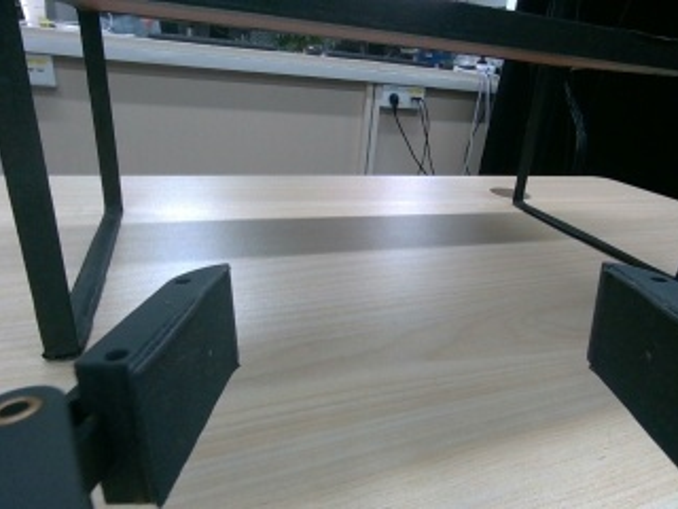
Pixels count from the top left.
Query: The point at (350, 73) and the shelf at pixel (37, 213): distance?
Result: About 55.2 inches
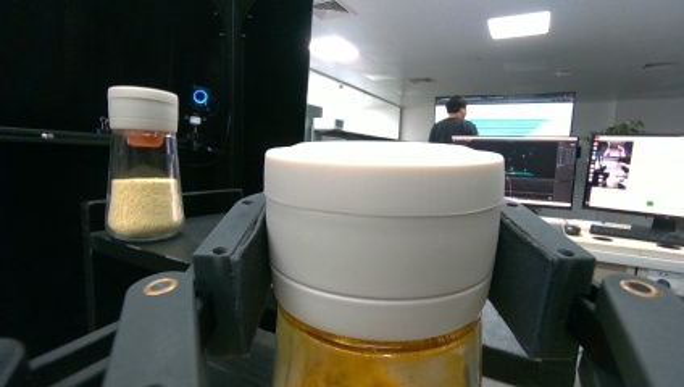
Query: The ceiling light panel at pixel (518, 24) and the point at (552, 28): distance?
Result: About 14.1 inches
